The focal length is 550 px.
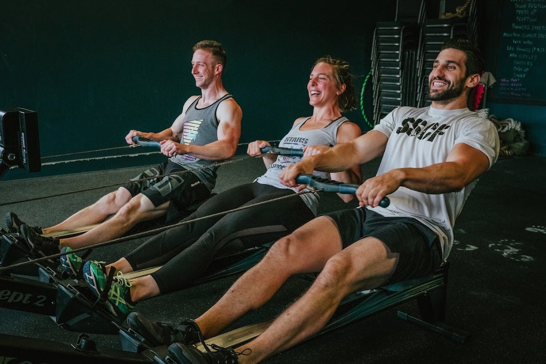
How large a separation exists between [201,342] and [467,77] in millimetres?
1457

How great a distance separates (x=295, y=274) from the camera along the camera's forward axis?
78.7 inches

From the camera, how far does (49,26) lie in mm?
4836

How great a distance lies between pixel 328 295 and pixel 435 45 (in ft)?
16.4

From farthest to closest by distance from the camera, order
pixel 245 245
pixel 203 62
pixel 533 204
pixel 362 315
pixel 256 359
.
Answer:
pixel 533 204
pixel 203 62
pixel 245 245
pixel 362 315
pixel 256 359

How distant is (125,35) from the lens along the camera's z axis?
17.1 ft

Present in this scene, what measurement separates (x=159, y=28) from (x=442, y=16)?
3.24m

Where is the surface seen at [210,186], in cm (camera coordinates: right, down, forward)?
(-32, 2, 285)

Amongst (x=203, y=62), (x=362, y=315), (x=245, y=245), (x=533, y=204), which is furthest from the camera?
(x=533, y=204)

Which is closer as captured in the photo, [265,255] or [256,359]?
[256,359]

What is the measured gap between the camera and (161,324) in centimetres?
168

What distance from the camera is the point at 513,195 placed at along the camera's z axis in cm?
448

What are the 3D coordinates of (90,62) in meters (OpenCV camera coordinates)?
(-1.69, -1.11, 5.10)

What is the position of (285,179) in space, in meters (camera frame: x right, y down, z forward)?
(0.05, -0.01, 2.03)

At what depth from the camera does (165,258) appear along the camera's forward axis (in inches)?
92.7

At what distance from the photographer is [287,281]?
277 centimetres

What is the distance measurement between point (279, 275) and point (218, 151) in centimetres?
100

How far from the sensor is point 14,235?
2336mm

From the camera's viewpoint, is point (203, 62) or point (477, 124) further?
point (203, 62)

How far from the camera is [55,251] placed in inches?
93.9

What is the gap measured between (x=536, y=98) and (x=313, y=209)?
4.72 metres

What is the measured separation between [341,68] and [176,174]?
99 cm

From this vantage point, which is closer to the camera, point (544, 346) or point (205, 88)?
point (544, 346)
